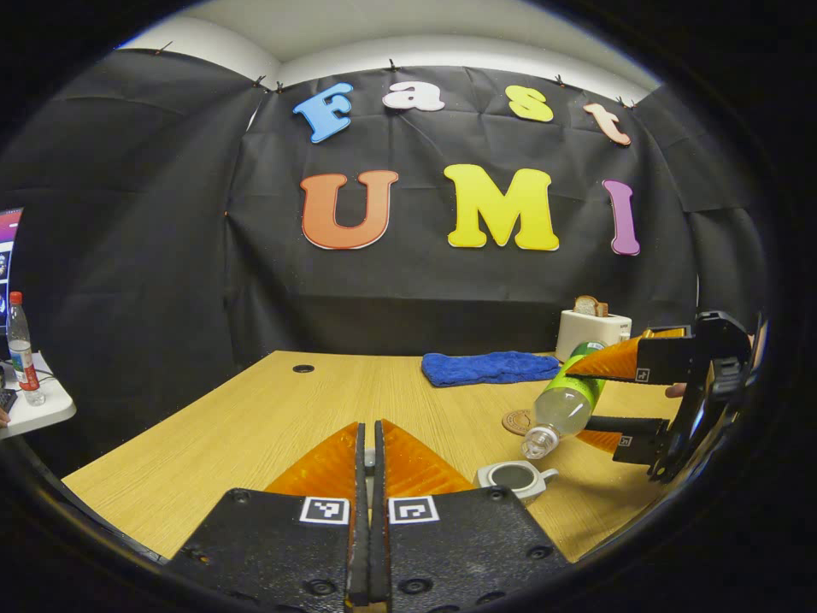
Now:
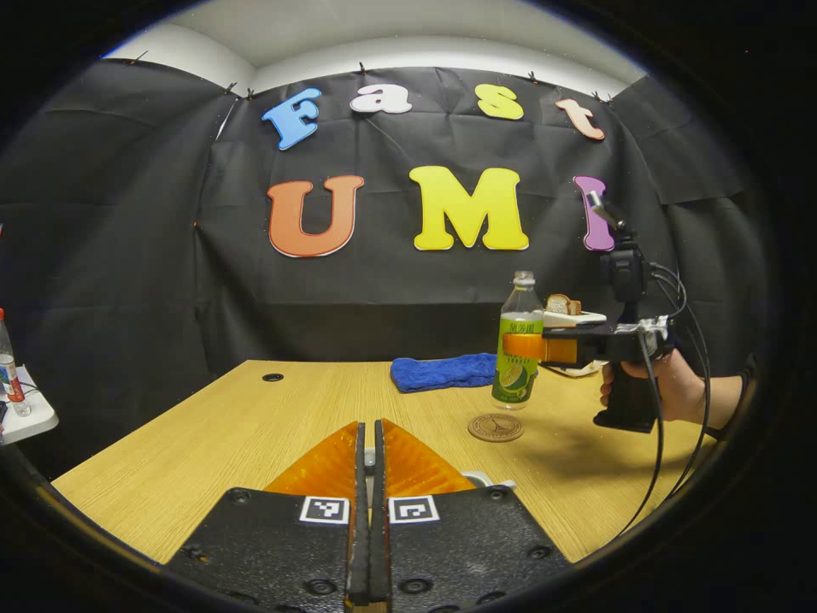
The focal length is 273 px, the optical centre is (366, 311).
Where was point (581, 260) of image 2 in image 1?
[608, 263]
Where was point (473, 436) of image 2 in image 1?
[507, 430]
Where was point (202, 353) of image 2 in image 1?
[230, 343]
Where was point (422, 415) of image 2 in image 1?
[456, 409]
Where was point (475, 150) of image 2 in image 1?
[508, 150]
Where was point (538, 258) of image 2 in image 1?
[568, 259]
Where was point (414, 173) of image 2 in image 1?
[448, 170]
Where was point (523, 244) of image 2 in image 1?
[553, 245]
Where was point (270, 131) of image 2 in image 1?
[302, 124]
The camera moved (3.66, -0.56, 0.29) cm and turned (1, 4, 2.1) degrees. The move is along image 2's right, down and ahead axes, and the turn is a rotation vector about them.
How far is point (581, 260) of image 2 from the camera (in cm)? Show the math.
Match in image 1: (608, 263)
Lens distortion: too large to triangulate
Estimated depth ≈ 63.8 cm
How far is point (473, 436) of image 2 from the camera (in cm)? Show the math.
Match in image 1: (507, 430)
Lens distortion: too large to triangulate
Estimated depth ≈ 34.1 cm
